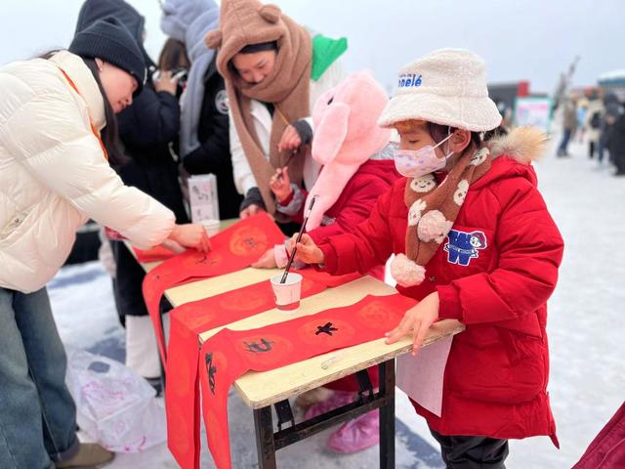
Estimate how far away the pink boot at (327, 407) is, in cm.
188.1
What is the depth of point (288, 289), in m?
1.164
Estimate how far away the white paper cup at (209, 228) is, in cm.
177.0
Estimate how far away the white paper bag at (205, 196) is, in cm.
194.5
